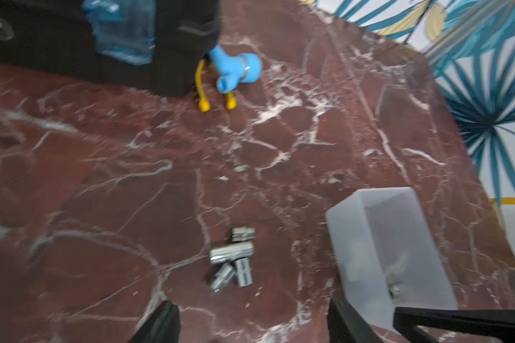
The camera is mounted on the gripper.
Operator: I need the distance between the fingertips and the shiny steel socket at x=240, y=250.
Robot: approx. 16.9 cm
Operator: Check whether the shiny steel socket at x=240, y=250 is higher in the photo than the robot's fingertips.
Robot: yes
